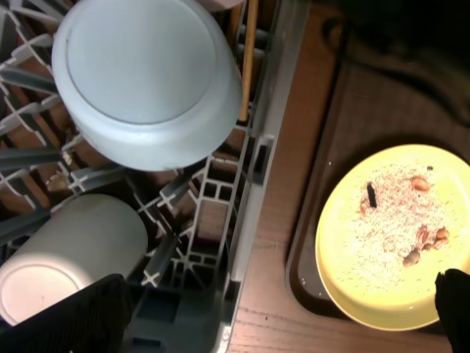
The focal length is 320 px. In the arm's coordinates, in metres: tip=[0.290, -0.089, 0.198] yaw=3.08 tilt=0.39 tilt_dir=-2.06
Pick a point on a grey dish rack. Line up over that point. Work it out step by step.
Grey dish rack: at (196, 202)
Going straight down, the gripper lands at: (249, 213)
Offset right in the picture ≈ -0.041 m
Offset up in the picture ≈ -0.008 m, after correcting for the viewing angle (in raw pixels, the point is above the landing spot)
Picture right, in the arm's axes = (cos(yaw), sin(yaw)) = (cos(3.08), sin(3.08)) = (-0.998, 0.062)
Picture up, in the arm's axes = (-sin(yaw), cos(yaw)) = (-0.062, -0.998)
Move = offset right · picture right + offset up · picture up = -0.041 · (-0.998, 0.062) + (-0.008) · (-0.062, -0.998) = (0.041, 0.005) m
New position = tip + move = (0.290, -0.089) + (0.041, 0.005) = (0.331, -0.084) m
Distance to move = √(0.041² + 0.005²) = 0.041 m
Already lined up (within 0.02 m)? 0.041 ≥ 0.02, so no
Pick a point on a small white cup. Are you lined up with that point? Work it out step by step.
Small white cup: at (87, 245)
Going straight down, the gripper lands at: (249, 213)
Offset right in the picture ≈ -0.102 m
Offset up in the picture ≈ -0.021 m
Picture right, in the arm's axes = (cos(yaw), sin(yaw)) = (cos(3.08), sin(3.08)) = (-0.998, 0.062)
Picture up, in the arm's axes = (-sin(yaw), cos(yaw)) = (-0.062, -0.998)
Move = offset right · picture right + offset up · picture up = -0.102 · (-0.998, 0.062) + (-0.021) · (-0.062, -0.998) = (0.103, 0.015) m
New position = tip + move = (0.290, -0.089) + (0.103, 0.015) = (0.393, -0.074) m
Distance to move = √(0.103² + 0.015²) = 0.104 m
Lined up (within 0.02 m)? 0.104 ≥ 0.02, so no
